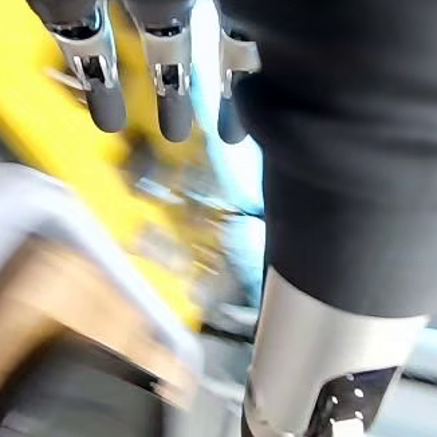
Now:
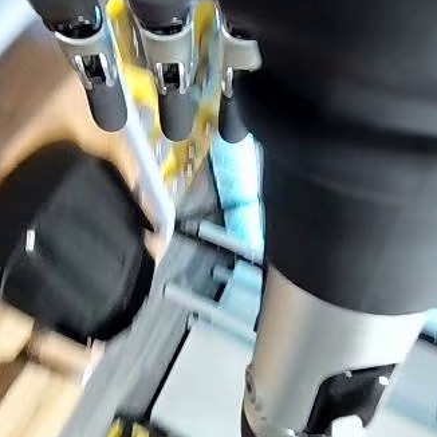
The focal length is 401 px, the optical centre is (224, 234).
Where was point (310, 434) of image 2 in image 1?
on the gripper
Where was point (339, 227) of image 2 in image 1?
on the gripper
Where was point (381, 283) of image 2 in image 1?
on the gripper
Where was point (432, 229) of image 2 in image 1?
on the gripper
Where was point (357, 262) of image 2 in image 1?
on the gripper
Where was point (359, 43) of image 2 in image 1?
on the gripper
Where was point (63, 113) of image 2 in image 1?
[41, 304]
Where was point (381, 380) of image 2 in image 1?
on the gripper
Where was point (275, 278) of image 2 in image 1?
on the gripper
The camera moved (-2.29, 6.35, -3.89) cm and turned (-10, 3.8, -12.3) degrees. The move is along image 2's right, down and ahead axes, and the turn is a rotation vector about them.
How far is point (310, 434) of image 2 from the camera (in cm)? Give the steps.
Match in image 1: it moves with the camera, so can't triangulate
Estimated depth ~ 12.1 cm
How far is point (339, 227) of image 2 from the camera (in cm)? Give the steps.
Match in image 1: it moves with the camera, so can't triangulate
Estimated depth ~ 7.2 cm
